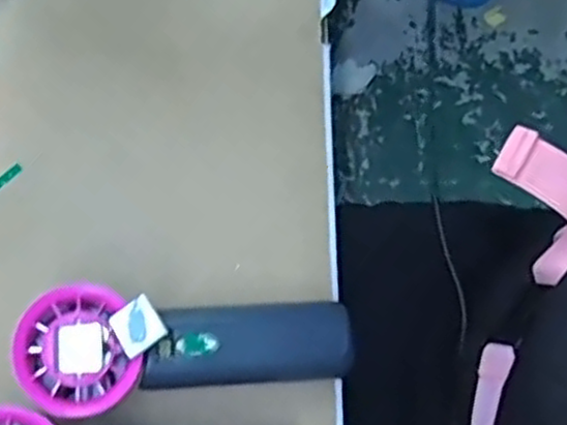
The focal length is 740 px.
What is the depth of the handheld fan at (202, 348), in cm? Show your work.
Edge pixels: (12, 365), (345, 311)
Actual size ≈ 16.1 cm
Size in pixels = √((345 − 12)² + (365 − 311)²) = 337 px
Distance from the camera = focal length × actual size / size in pixels = 740 × 16.1 / 337 = 35.4 cm
